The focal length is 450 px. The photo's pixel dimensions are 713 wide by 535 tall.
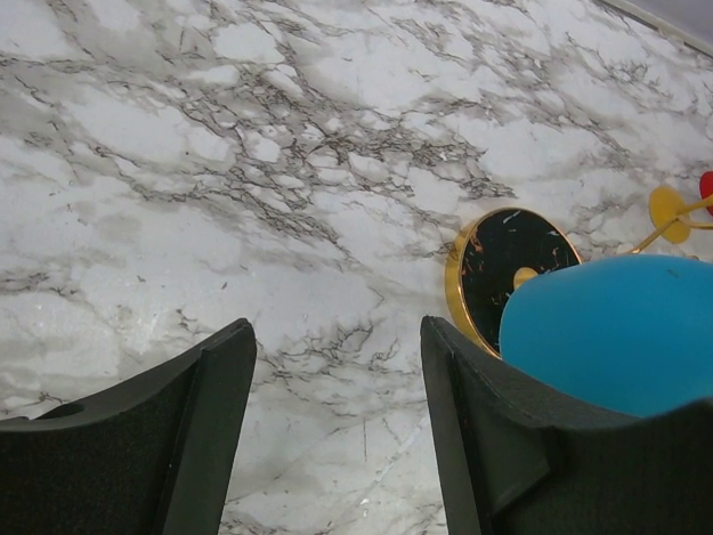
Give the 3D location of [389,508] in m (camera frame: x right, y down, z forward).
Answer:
(0.025, 0.181, 0.332)

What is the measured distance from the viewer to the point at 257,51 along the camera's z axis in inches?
15.01

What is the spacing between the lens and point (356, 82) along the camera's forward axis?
41.3 centimetres

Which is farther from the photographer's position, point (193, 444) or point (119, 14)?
point (119, 14)

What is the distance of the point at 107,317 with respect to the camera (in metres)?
0.292

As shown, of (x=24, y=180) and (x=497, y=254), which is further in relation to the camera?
(x=497, y=254)

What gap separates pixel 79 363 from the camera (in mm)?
280

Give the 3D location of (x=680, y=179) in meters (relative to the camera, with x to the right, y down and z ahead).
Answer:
(0.424, -0.115, 0.577)

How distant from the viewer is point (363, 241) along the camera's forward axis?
377mm

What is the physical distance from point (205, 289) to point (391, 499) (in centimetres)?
20.9

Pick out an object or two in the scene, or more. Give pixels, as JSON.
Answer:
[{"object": "blue glass", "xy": [624, 329]}]

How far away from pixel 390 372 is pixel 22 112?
1.054 ft

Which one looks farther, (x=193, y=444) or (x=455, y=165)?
(x=455, y=165)

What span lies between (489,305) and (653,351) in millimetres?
216

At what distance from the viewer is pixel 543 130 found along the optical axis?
496mm

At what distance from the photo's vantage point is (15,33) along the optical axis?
0.311 metres

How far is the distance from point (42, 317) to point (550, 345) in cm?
29.6

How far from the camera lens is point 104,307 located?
292 mm
